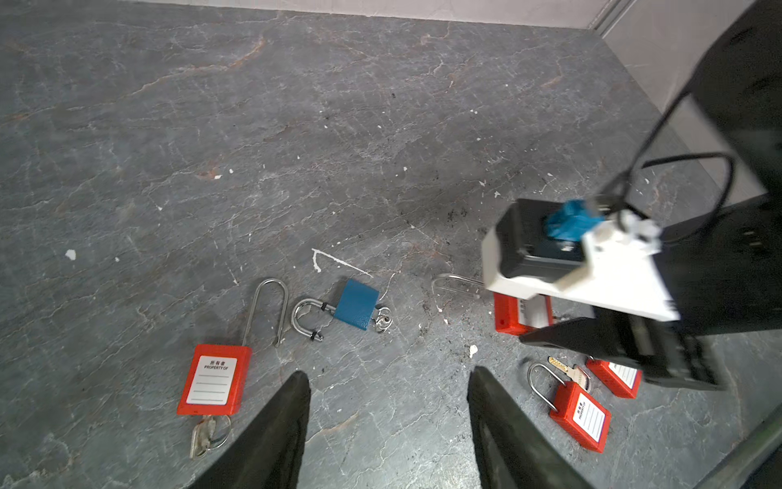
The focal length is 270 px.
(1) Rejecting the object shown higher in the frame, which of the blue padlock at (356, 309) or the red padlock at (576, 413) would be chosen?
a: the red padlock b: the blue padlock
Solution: a
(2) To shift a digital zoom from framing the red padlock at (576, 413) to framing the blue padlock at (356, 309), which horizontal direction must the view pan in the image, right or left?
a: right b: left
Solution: b
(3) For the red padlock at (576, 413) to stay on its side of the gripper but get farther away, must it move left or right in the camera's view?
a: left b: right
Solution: b
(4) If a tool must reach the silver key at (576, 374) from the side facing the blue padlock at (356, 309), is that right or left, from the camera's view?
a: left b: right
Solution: a
